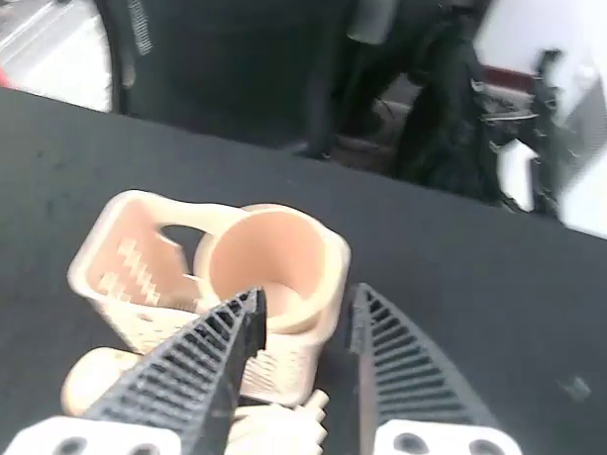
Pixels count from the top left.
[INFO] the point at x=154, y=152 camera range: 50 cm.
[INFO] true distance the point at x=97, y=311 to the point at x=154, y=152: 19 cm.
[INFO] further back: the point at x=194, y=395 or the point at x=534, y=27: The point at x=534, y=27.
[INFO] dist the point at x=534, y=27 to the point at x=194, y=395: 149 cm.
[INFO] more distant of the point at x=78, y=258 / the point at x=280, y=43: The point at x=280, y=43.
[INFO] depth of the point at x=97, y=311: 40 cm.
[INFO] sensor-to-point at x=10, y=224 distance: 44 cm.
